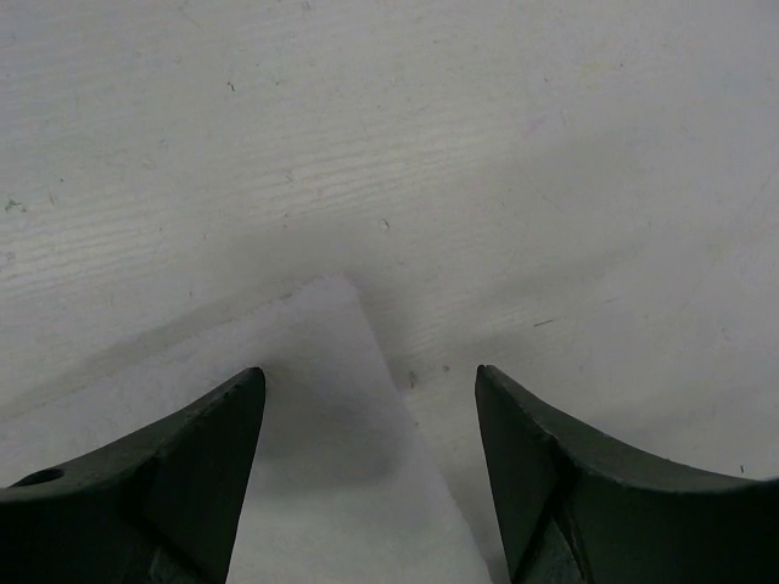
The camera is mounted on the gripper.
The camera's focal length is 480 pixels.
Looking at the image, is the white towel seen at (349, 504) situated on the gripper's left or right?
left
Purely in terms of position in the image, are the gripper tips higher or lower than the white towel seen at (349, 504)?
higher
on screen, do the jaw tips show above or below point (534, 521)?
above
